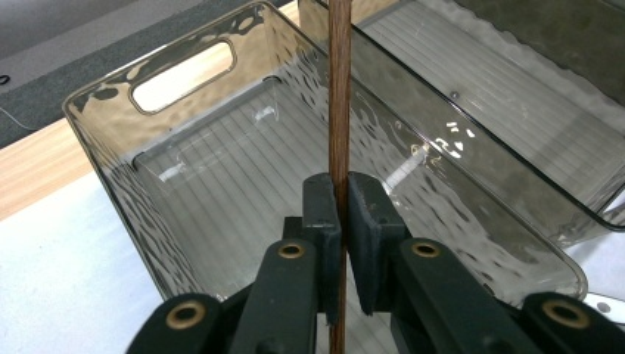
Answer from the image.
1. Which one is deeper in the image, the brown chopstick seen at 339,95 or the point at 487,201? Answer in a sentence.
Of the point at 487,201 and the brown chopstick seen at 339,95, the more remote from the camera is the point at 487,201.
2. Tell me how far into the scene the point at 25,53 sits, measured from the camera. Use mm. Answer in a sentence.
The camera is separated from the point at 25,53 by 1316 mm.
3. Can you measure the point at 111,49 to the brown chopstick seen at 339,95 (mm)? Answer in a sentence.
The brown chopstick seen at 339,95 lies at a distance from the point at 111,49 of about 1571 mm.
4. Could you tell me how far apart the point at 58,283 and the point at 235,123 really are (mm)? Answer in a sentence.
From the point at 58,283 to the point at 235,123 it is 173 mm.
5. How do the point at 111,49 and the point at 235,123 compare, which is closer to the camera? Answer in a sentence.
Depth-wise, of the point at 111,49 and the point at 235,123, the nearer is the point at 235,123.
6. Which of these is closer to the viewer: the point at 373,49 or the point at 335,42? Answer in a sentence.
Of the point at 373,49 and the point at 335,42, the lower depth value goes to the point at 335,42.
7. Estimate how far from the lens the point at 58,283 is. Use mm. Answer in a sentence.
From the lens, the point at 58,283 is about 222 mm away.
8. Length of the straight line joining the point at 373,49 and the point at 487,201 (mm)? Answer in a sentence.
The 3D distance between the point at 373,49 and the point at 487,201 comes to 120 mm.
